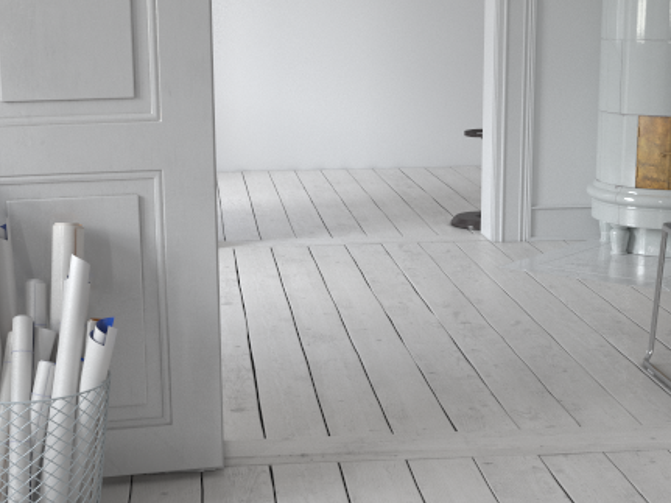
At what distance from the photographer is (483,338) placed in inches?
187

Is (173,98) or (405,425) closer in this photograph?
(173,98)

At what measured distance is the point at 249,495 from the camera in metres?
3.29

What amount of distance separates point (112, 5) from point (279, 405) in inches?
53.7

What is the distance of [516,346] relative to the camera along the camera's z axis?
465 cm

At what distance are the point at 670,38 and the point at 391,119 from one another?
11.5ft

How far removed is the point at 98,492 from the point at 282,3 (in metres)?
6.32

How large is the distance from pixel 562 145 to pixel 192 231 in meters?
3.55

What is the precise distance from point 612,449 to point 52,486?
149 cm

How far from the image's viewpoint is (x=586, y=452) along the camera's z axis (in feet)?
11.8

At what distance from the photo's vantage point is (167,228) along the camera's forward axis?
3.28 m

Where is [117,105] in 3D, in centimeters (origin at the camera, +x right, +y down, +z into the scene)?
(-50, -34, 320)

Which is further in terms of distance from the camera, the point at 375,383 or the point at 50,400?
the point at 375,383

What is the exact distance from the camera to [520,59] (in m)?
6.42

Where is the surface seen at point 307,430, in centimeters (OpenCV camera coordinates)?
(-8, 49, 378)

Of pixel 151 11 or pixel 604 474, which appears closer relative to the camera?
pixel 151 11

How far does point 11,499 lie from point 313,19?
6.47 meters

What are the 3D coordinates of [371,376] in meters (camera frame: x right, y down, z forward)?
(0.11, 0.39, 4.31)

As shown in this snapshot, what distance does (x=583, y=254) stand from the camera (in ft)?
20.4

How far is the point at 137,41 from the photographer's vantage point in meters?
3.19

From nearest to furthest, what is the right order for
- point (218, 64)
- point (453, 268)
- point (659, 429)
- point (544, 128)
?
point (659, 429)
point (453, 268)
point (544, 128)
point (218, 64)

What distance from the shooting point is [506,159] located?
6499mm

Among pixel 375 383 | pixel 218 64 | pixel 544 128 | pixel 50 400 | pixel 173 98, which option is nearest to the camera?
pixel 50 400
